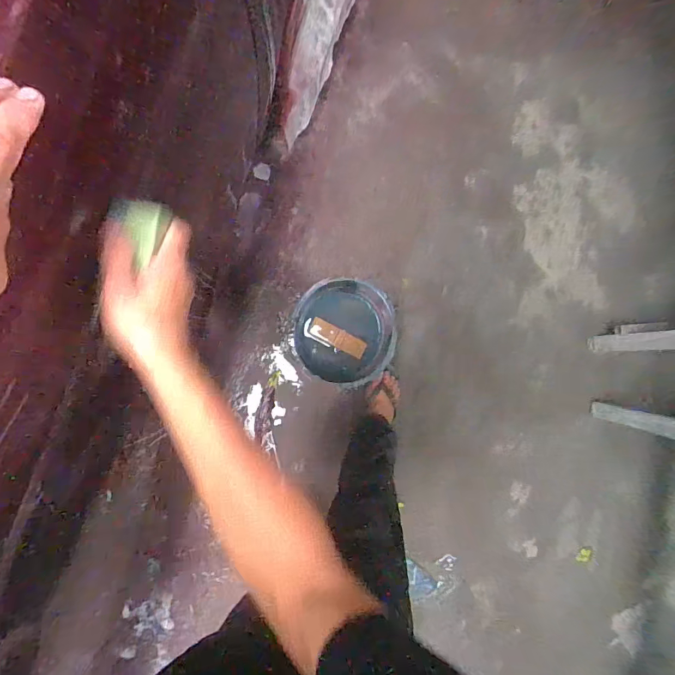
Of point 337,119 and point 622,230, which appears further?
point 337,119

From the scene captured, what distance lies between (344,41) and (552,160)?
0.671m

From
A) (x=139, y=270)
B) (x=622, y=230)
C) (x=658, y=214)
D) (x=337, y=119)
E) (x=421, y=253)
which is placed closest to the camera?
(x=139, y=270)

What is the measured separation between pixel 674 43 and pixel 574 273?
21.74 inches

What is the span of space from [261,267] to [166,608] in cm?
98.3

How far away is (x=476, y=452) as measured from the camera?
1213 millimetres

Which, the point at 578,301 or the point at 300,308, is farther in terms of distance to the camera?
the point at 578,301

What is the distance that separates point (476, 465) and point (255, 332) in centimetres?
75.7

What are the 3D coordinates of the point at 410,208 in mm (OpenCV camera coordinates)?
(224, -398, 1275)

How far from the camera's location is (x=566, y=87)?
1134mm

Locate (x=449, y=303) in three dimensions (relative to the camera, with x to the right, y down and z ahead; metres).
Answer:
(0.341, -0.104, 1.262)

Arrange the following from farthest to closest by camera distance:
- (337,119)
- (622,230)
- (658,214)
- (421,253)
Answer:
(421,253) > (337,119) > (622,230) > (658,214)

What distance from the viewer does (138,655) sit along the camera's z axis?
1.087m

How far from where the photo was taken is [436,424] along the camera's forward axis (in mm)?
1301

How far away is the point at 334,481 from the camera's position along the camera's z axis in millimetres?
1119

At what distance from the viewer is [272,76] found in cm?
76.8

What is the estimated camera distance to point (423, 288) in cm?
131.8

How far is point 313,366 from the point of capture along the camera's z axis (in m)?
1.117

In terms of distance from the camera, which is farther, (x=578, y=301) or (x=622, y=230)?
(x=578, y=301)

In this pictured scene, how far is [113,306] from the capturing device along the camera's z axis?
36.8 cm

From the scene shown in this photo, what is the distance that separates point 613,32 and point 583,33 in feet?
0.252

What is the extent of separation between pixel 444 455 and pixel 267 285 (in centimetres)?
75.8

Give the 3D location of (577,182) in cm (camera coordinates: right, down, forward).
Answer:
(65.5, -42.3, 113.2)
